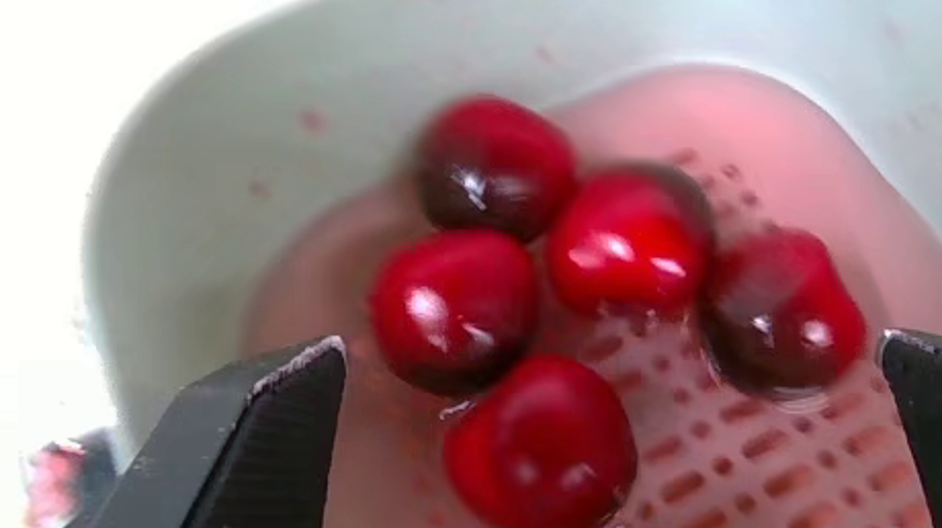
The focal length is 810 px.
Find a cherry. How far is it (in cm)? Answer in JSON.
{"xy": [539, 459], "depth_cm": 12.3}
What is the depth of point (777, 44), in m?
0.170
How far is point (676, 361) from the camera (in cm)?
15.1
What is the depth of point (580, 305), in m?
0.149
